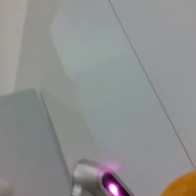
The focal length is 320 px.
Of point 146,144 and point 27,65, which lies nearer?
point 146,144

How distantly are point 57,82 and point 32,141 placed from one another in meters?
0.320

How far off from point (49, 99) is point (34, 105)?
0.128 metres

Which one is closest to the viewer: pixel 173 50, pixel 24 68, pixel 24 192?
pixel 173 50

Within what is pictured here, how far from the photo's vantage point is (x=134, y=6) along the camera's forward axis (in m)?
0.688

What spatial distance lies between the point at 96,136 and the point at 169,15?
19.55 inches

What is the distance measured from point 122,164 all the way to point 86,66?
0.306m

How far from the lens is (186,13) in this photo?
0.564m

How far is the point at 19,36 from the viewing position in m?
1.548

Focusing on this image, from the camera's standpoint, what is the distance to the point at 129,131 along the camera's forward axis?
2.661 feet

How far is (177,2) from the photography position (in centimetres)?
57.8

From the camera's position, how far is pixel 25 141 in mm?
1362

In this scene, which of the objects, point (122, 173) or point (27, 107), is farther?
point (27, 107)

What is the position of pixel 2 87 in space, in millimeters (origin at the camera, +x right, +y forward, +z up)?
(-651, 2180, 69)

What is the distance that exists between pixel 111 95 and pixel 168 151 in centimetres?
23.7

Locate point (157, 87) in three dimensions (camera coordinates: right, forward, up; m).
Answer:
(0.124, 0.678, 0.021)

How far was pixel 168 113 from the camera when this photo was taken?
2.172ft

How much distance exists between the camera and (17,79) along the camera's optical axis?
1.781 meters

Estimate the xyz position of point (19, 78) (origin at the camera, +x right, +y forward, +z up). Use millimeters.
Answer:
(-427, 1729, 103)

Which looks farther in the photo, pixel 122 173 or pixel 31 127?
pixel 31 127

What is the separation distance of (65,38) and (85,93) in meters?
0.200

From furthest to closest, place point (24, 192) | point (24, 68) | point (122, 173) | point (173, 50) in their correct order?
point (24, 68), point (24, 192), point (122, 173), point (173, 50)

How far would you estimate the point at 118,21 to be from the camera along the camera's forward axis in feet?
2.492
